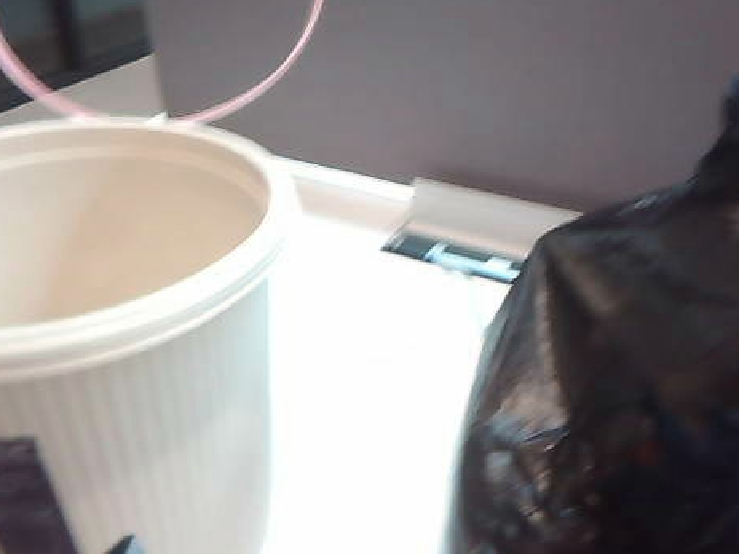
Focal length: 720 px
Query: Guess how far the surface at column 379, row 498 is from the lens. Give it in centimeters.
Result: Around 54.6 centimeters.
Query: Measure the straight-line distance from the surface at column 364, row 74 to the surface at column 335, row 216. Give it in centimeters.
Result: Around 17.9 centimeters.
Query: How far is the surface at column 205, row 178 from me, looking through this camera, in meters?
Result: Around 0.454 meters.
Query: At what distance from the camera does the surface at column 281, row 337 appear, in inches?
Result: Around 27.9 inches.
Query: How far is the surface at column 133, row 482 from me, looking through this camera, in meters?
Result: Around 0.361 meters.
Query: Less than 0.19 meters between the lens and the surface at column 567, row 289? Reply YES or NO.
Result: NO.
